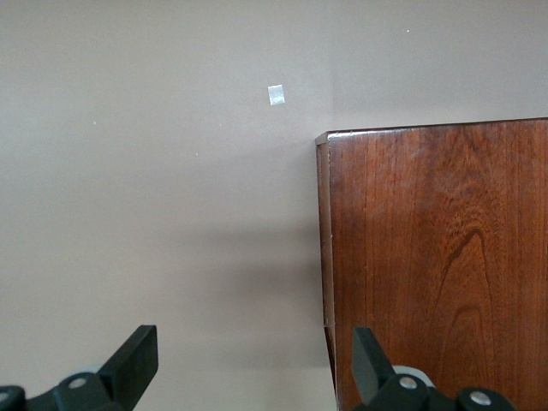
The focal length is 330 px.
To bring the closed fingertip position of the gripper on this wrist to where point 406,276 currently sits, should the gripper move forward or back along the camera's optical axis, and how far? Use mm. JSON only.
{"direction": "forward", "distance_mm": 207}

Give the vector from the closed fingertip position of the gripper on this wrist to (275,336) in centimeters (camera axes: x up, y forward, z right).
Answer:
(-17.4, 45.3, 0.8)

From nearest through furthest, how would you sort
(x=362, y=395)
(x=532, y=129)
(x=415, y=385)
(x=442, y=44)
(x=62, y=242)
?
(x=415, y=385), (x=362, y=395), (x=532, y=129), (x=442, y=44), (x=62, y=242)

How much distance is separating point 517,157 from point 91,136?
0.621m

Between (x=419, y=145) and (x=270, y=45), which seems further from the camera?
(x=270, y=45)

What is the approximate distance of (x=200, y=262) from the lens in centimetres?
60.0

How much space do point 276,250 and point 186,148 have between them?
236 millimetres

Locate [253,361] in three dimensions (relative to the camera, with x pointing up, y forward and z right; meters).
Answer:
(-0.290, 0.629, -0.043)

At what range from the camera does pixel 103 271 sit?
612 millimetres

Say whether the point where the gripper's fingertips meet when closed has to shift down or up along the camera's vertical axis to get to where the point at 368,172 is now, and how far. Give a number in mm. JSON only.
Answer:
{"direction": "up", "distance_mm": 101}

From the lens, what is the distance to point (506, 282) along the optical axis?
0.368 meters

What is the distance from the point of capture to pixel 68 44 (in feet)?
1.792

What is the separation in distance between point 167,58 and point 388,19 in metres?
0.361

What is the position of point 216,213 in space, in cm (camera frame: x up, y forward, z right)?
(-0.8, 58.4, -10.6)

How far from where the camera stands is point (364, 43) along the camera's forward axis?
1.727 feet

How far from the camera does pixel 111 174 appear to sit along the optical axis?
1.903ft

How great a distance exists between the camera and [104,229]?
1.961 ft

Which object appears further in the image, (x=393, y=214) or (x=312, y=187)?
(x=312, y=187)

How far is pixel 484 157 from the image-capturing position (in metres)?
0.346

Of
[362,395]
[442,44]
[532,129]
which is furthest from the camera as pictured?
[442,44]

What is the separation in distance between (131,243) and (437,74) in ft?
1.953

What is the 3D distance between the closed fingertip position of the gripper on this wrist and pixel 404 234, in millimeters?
252

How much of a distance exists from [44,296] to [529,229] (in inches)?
30.68

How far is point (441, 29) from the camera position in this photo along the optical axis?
518 mm

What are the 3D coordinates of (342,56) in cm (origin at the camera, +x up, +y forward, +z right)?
(24.5, 53.1, 10.5)

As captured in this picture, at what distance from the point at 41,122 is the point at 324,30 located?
50.4 centimetres

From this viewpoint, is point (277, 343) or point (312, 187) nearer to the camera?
point (312, 187)
